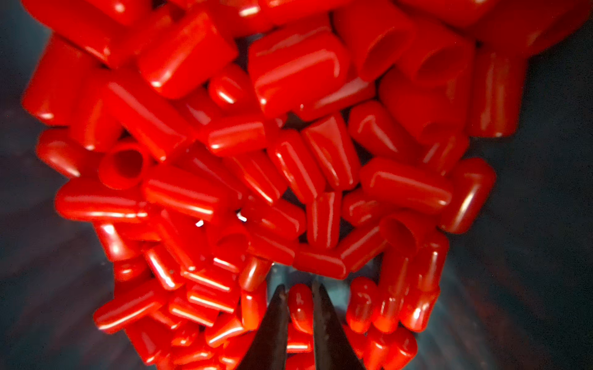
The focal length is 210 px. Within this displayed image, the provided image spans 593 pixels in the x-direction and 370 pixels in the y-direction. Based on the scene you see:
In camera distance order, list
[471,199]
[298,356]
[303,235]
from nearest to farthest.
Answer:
[471,199], [303,235], [298,356]

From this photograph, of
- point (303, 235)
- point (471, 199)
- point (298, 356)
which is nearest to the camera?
point (471, 199)

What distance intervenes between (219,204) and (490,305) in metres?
0.09

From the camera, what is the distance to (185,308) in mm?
93

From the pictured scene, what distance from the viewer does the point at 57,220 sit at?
0.07 metres

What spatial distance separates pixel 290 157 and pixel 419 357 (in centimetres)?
11.4

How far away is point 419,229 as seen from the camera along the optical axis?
0.06 m

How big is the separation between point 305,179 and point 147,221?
53 mm

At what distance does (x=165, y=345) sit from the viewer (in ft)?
0.32

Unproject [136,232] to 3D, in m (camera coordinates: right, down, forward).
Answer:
(-0.060, 0.018, 0.077)

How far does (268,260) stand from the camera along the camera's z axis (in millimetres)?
84

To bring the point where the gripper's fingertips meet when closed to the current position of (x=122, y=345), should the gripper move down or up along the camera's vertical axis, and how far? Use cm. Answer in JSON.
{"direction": "down", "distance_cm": 2.3}

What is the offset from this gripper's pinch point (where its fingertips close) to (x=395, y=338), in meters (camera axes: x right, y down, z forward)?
(0.046, 0.020, 0.004)

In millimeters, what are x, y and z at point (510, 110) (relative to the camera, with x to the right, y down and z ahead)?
(56, -17, 55)

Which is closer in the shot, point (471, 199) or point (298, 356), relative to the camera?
point (471, 199)

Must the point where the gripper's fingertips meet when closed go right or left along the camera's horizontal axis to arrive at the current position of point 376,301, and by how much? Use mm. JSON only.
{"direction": "right", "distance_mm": 33}

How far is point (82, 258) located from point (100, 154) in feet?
0.14

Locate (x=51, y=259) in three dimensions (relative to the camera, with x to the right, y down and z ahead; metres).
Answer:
(-0.084, 0.025, 0.071)

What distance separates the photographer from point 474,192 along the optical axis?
6.4cm

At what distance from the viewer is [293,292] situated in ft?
0.31

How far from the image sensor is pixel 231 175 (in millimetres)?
69

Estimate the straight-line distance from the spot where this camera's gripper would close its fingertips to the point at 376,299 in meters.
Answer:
0.03

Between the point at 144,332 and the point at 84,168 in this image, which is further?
the point at 144,332

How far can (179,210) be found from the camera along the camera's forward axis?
62 mm

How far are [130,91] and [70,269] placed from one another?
0.07 meters

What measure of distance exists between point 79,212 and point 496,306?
131 mm

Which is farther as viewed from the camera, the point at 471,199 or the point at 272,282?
the point at 272,282
